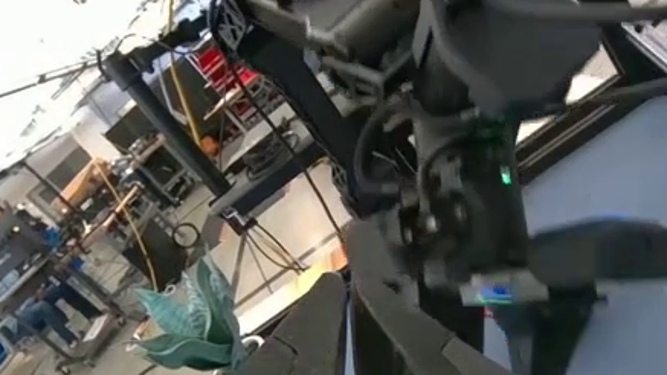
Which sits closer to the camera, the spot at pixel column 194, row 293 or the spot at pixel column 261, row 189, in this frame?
spot at pixel column 194, row 293

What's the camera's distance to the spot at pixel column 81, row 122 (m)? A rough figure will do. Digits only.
4.5

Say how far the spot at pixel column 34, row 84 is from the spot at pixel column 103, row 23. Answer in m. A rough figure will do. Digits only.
0.8

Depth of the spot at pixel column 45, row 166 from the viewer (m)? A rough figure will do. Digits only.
4.4

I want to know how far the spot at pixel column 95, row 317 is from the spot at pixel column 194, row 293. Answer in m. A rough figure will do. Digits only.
4.5

